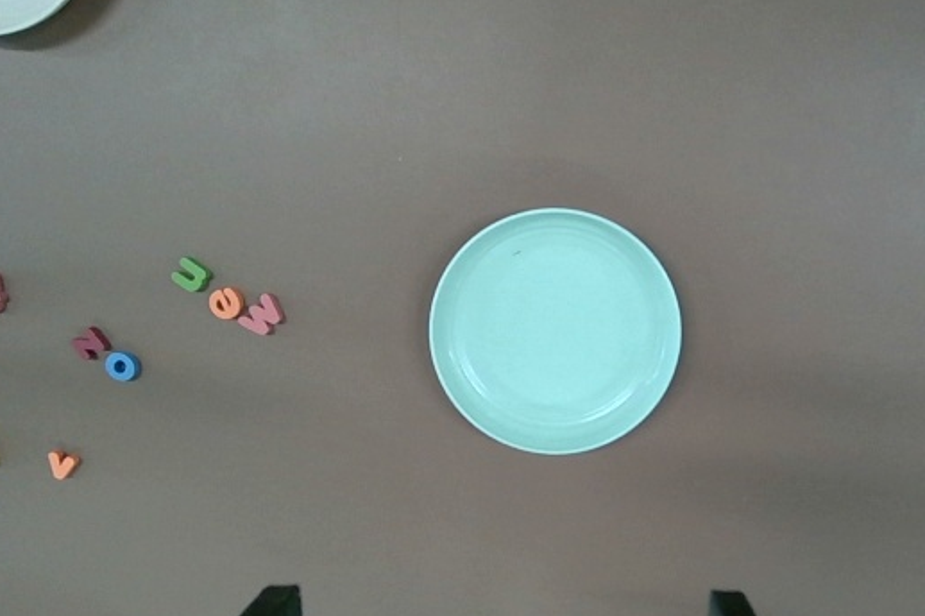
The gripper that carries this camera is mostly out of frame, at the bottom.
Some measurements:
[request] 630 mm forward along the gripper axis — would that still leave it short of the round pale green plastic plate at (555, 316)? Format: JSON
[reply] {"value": false}
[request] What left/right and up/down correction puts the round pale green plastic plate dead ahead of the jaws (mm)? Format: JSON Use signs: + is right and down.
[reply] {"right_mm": 13, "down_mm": -44}
